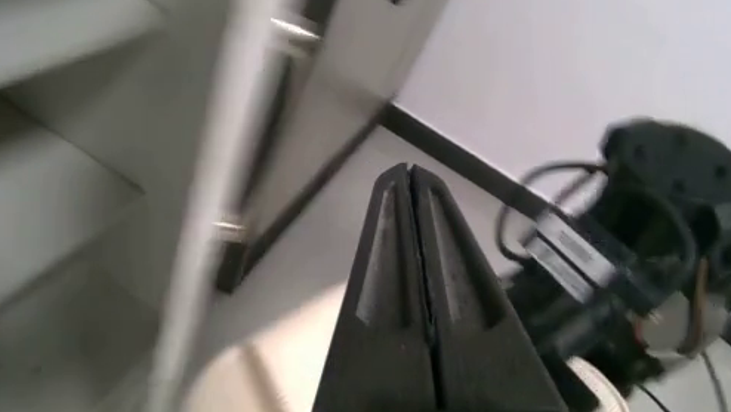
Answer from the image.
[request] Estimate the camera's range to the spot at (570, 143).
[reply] 150.1 centimetres
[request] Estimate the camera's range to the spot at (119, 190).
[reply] 53.7 centimetres
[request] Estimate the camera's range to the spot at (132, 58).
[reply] 44.1 centimetres
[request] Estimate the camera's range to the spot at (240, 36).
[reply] 39.8 centimetres
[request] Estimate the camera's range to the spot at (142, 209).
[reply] 54.7 centimetres
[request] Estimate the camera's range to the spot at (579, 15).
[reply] 127.4 centimetres
